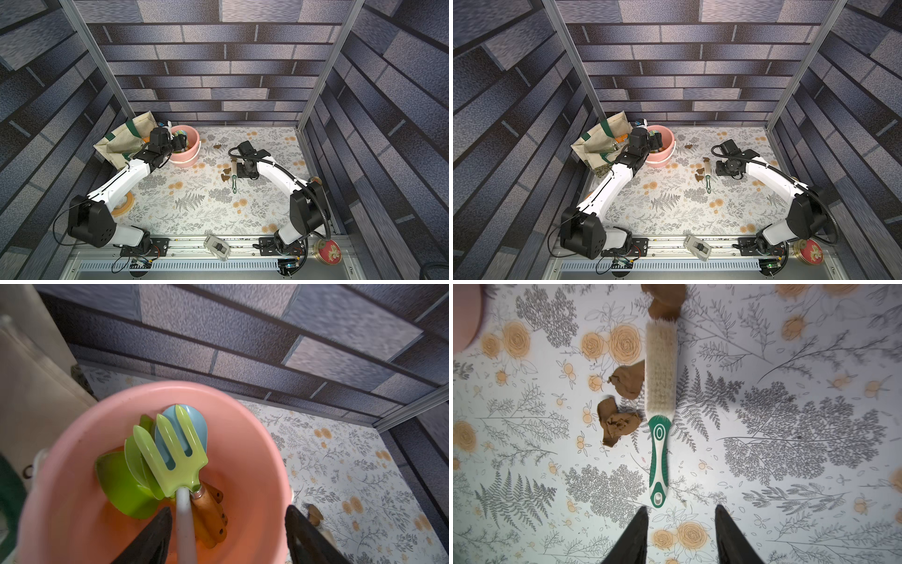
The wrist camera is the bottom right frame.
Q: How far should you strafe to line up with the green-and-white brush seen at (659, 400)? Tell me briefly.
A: 2.2 cm to the left, roughly.
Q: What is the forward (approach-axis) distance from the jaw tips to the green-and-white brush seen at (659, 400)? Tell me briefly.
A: Close to 9.7 cm.
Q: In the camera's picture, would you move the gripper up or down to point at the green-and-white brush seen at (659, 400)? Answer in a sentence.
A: Go up to aim at the green-and-white brush seen at (659, 400).
